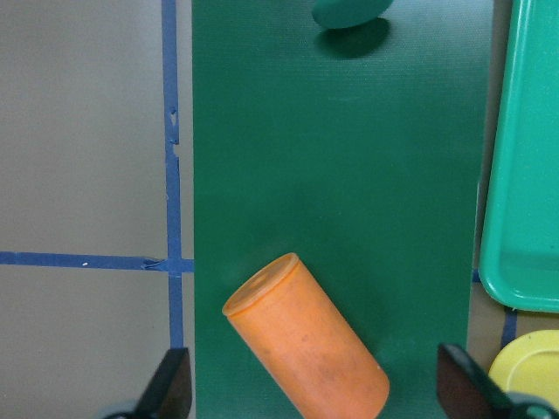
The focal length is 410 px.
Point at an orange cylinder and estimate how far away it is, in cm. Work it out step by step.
Pixel: (282, 313)
Edge pixels: (273, 376), (346, 322)
Apparent span = √((346 - 273)² + (376 - 322)²) = 91 px
Physical span ≈ 4.3 cm
Distance = focal length × physical span / apparent span = 410 × 4.3 / 91 = 19.4 cm
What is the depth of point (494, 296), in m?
0.258
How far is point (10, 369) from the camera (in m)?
0.316
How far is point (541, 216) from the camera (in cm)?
27.1
